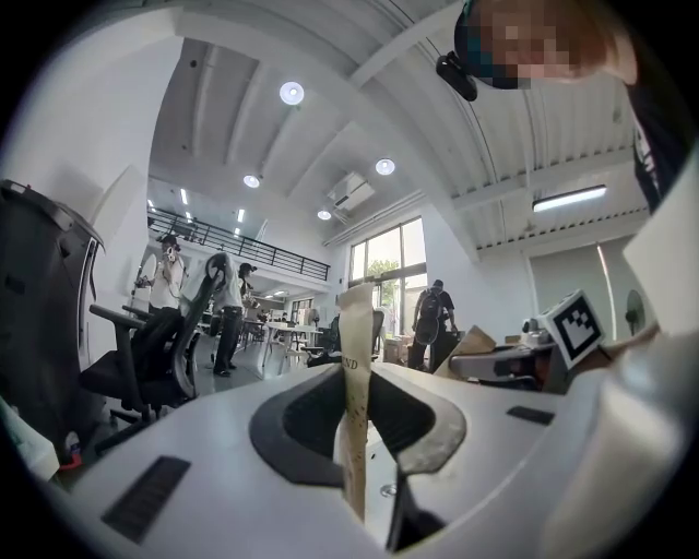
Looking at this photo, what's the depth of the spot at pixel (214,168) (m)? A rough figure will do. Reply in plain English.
The spot at pixel (214,168) has a depth from the camera of 4.2 metres.
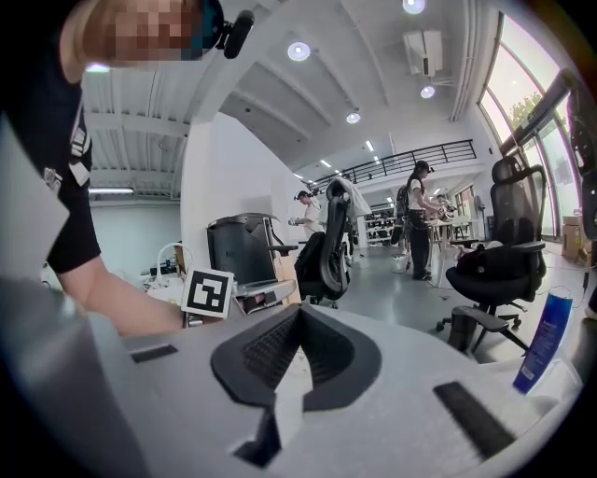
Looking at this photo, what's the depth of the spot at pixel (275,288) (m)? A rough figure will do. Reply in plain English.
The spot at pixel (275,288) has a depth from the camera of 0.2 metres.
